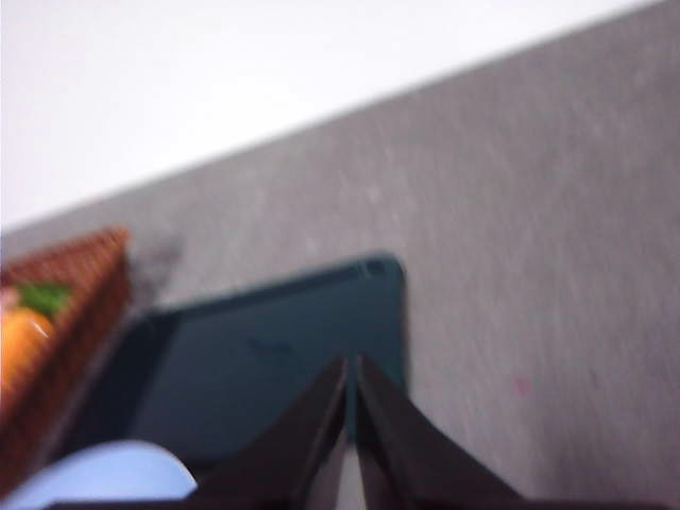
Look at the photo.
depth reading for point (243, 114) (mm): 737
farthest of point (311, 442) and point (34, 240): point (34, 240)
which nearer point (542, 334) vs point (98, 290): point (542, 334)
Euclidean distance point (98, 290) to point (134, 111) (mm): 404
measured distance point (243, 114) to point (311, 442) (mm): 719
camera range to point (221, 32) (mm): 666
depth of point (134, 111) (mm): 743
